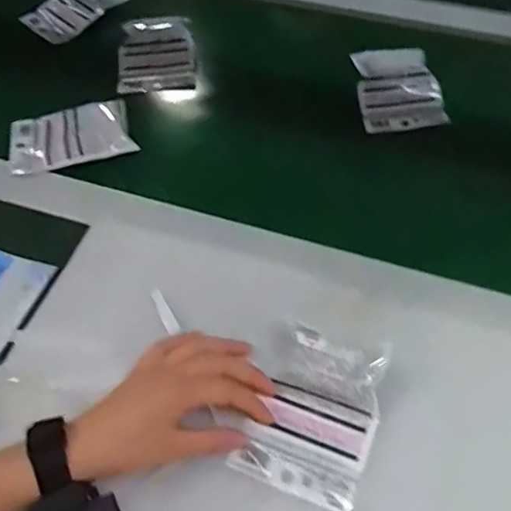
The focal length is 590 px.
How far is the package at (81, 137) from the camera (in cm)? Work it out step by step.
Edge pixels: (9, 151), (127, 124)
Real size: about 13.9 cm
Size in the image = sqrt((127 - 9)^2 + (151 - 124)^2) = 121 px
Distance from the camera = focal length * real size / size in the image = 590 * 13.9 / 121 = 67.8 cm
